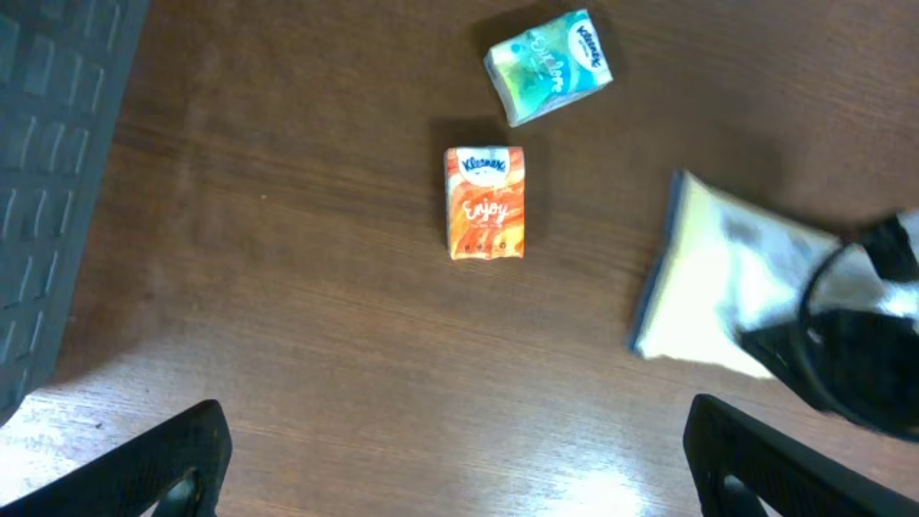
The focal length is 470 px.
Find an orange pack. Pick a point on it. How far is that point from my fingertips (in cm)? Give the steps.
Where the fingertips would meet: pixel (457, 423), depth ~ 9.5 cm
Orange pack: pixel (483, 167), depth ~ 30.8 cm
Ahead = object depth - fingertip depth = 30.8 - 9.5 = 21.3 cm
Right of the fingertips ~ 1.5 cm
Down from the fingertips ~ -9.4 cm
Distance = sqrt(ahead**2 + right**2 + down**2) = sqrt(21.3**2 + 1.5**2 + (-9.4)**2) = 23.3 cm
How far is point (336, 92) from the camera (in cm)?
32.2
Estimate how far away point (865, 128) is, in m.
0.370
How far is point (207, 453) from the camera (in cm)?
8.8
